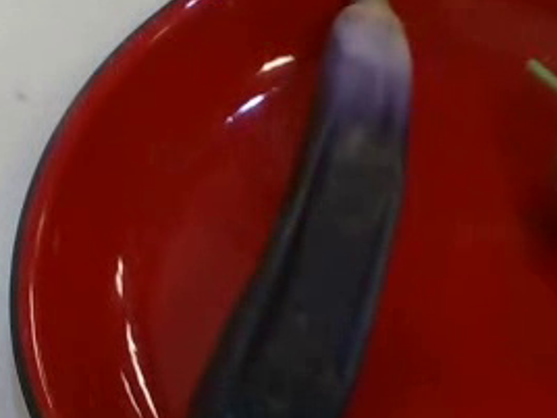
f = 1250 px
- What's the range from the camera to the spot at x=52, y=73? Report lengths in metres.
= 0.461
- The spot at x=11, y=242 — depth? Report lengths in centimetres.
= 42.7
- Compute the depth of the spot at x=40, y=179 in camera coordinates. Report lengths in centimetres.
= 39.4
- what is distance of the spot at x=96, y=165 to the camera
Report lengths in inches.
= 16.1
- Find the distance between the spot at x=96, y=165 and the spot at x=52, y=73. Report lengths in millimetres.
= 66
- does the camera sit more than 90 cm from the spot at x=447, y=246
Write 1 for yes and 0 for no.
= 0
